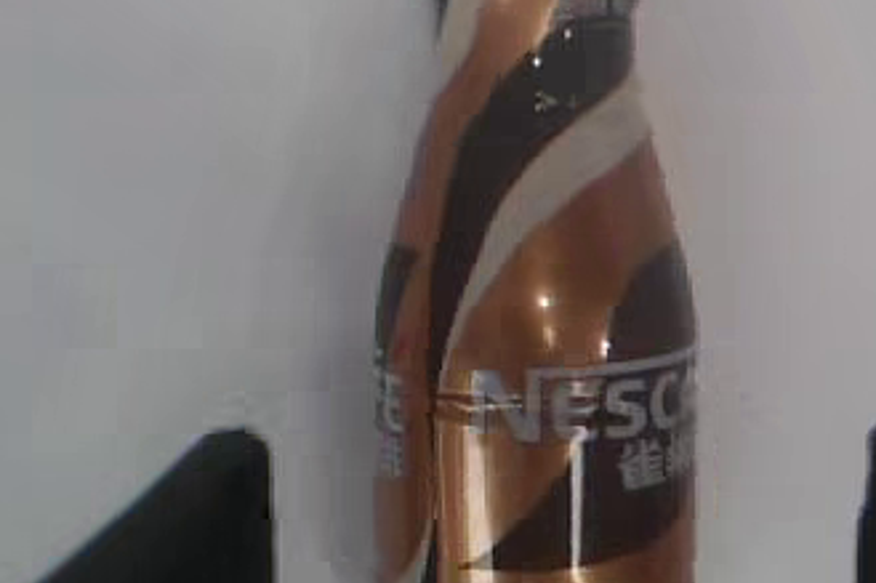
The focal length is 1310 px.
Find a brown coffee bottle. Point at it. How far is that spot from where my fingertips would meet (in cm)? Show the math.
Where the fingertips would meet: at (569, 522), depth ≈ 12.0 cm
Brown coffee bottle: at (544, 382), depth ≈ 20.8 cm
Forward = object depth − fingertip depth = 20.8 − 12.0 = 8.8 cm
Right of the fingertips ≈ -0.2 cm
Down from the fingertips ≈ 0.1 cm
Straight-line distance = √(forward² + right² + down²) = √(8.8² + (-0.2)² + 0.1²) = 8.8 cm
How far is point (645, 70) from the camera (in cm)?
26.2
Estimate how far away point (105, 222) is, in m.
0.24
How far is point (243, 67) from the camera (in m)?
0.25
